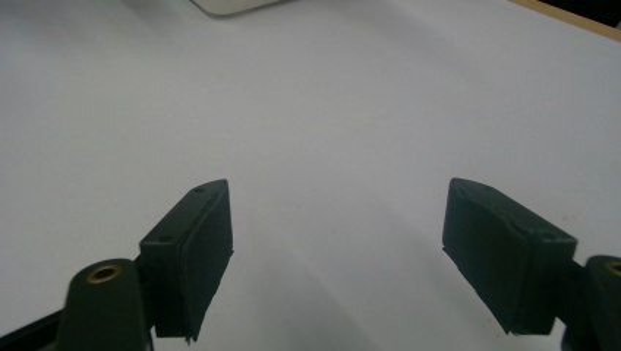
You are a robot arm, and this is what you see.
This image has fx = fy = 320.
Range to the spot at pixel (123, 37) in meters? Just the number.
0.277
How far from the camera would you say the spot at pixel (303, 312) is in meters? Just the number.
0.139
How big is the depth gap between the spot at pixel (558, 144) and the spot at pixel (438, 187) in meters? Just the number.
0.028
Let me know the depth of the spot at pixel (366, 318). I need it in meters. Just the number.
0.138
